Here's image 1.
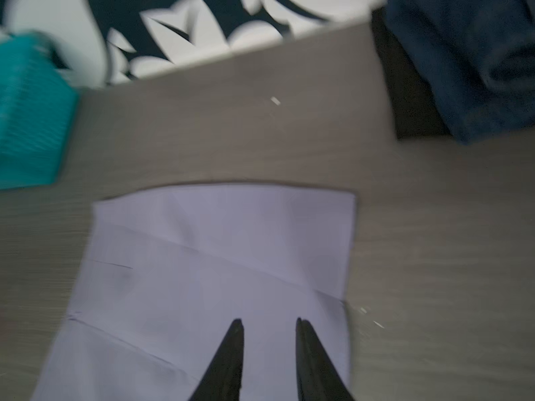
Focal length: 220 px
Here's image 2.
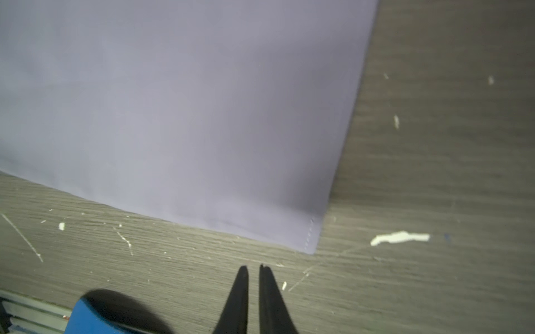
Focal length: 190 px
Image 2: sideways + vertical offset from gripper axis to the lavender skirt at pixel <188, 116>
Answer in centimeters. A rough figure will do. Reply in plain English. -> Approximately 4 cm to the left and 6 cm up.
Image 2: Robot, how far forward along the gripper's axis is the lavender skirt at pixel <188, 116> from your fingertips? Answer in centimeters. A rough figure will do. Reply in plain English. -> Close to 7 cm.
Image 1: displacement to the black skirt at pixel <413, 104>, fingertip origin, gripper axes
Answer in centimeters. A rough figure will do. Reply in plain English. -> Head 16 cm to the right, 7 cm up and 21 cm forward.
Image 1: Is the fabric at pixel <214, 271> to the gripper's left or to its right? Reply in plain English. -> left
